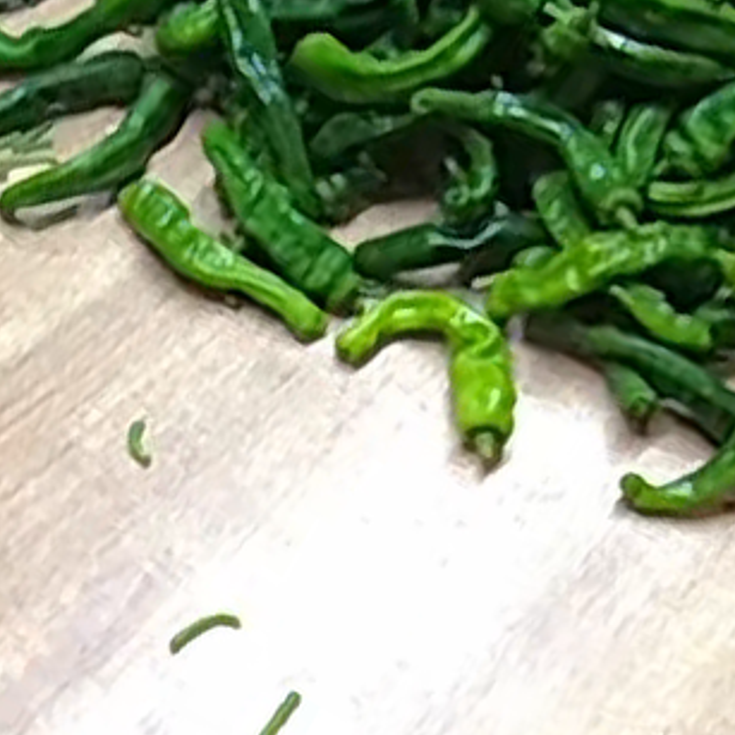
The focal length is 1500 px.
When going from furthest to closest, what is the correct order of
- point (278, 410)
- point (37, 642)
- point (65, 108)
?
1. point (65, 108)
2. point (278, 410)
3. point (37, 642)

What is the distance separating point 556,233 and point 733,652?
19.4 cm

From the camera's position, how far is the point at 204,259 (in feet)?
2.224

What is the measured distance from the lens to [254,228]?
2.232 feet

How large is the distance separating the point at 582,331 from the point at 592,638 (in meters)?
0.136

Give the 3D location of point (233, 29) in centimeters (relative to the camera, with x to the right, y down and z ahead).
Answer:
(-6.3, -15.7, 70.0)

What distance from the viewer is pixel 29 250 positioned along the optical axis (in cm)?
70.1

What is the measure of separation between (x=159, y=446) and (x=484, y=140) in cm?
19.9

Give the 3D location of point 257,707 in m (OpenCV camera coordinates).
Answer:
(-0.043, 0.132, 0.579)

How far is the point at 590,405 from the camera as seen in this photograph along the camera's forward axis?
0.666m

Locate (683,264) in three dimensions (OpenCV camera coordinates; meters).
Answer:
(0.132, -0.043, 0.654)

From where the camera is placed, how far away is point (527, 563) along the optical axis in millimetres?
624

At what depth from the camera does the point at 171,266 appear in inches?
27.16

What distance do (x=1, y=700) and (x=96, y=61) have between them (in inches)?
13.16

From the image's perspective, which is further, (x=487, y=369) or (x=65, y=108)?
(x=65, y=108)

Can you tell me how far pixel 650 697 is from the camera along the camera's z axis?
1.950 ft

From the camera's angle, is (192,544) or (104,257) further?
(104,257)

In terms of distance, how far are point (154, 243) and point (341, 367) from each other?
4.11 inches

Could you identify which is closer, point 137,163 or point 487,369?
point 487,369

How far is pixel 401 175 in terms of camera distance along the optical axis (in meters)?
0.723

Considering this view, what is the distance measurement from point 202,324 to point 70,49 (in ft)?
0.578

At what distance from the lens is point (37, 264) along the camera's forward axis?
696mm

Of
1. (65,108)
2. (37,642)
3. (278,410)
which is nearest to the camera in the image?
(37,642)
